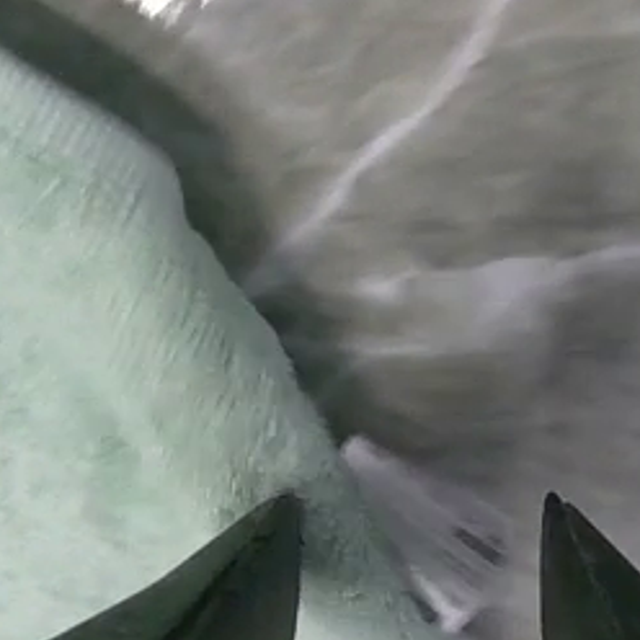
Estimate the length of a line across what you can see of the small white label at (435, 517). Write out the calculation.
Actual size ≈ 1.7 cm
Edges: (390, 543), (476, 496)
Size in the image = √((476 - 390)² + (543 - 496)²) = 98 px
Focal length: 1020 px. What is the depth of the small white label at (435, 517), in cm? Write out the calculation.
Depth = focal length · actual size / size in the image = 1020 · 1.7 / 98 = 17.7 cm
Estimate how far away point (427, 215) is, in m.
0.137
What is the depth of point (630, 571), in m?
0.113
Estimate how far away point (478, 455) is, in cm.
16.1
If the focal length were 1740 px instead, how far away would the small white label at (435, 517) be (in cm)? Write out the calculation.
Depth = focal length · actual size / size in the image = 1740 · 1.7 / 98 = 30.2 cm
